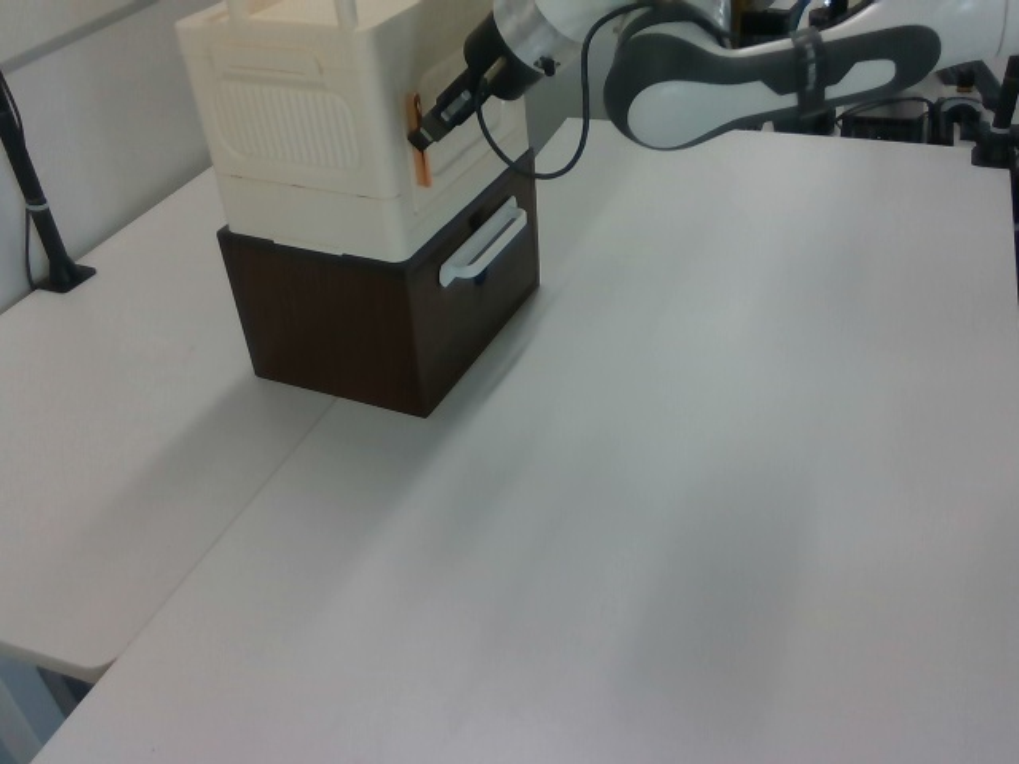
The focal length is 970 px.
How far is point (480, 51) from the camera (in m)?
0.89
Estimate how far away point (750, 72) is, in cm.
76.3
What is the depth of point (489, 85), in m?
0.91
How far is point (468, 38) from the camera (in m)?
0.91
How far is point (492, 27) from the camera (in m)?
0.89
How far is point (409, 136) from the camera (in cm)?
101.4
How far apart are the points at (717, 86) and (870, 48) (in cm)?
11.7
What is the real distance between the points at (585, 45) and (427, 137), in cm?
20.8
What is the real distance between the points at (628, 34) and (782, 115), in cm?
14.6
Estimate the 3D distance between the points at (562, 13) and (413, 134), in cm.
24.2
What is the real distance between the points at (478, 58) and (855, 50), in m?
0.33
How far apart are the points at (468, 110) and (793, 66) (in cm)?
32.9
